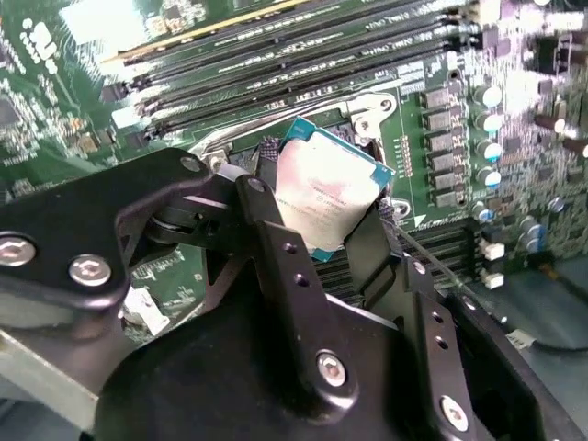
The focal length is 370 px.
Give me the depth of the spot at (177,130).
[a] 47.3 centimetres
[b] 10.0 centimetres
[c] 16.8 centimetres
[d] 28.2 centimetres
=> c
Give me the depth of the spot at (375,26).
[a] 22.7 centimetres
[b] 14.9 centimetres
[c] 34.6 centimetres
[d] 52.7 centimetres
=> b
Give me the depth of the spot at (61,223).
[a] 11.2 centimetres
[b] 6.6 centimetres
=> b
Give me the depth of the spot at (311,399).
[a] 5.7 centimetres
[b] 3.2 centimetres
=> a
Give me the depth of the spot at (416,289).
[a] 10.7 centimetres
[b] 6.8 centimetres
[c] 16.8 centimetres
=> a
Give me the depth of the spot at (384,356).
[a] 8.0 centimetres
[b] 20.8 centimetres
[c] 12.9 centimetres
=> a
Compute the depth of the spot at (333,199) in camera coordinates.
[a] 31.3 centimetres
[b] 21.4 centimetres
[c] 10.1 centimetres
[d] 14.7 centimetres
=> d
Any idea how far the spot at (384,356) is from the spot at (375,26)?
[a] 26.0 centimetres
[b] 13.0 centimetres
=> b
